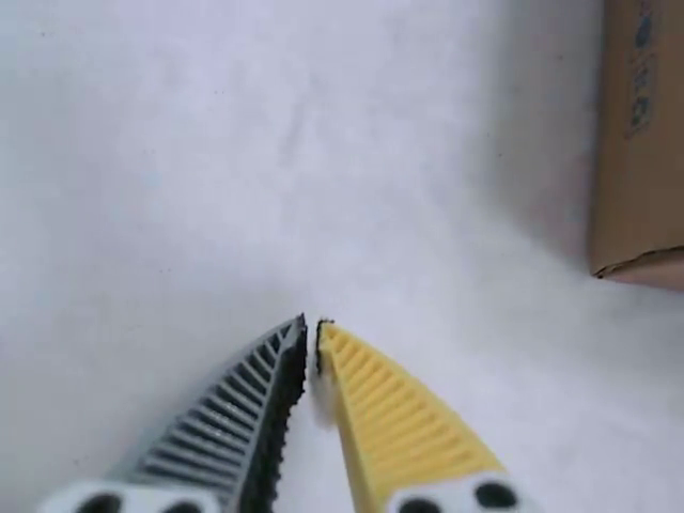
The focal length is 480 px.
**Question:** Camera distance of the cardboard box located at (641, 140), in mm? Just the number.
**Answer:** 127

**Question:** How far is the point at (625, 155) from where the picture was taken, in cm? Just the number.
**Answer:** 13.5

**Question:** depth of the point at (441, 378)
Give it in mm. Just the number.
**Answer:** 141

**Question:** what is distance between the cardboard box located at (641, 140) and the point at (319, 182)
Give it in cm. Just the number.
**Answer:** 9.0

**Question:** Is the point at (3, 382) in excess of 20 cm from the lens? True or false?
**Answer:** False

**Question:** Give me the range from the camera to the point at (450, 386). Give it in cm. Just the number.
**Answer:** 14.0

